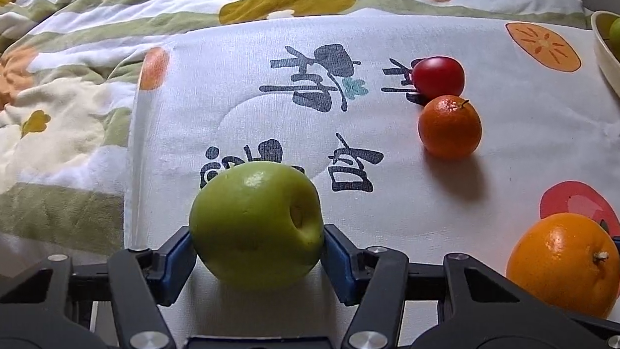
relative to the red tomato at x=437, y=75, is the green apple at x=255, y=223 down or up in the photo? Down.
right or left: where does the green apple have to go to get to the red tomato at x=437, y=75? Right.
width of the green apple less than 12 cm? Yes.
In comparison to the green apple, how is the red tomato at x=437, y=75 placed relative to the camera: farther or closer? Farther.
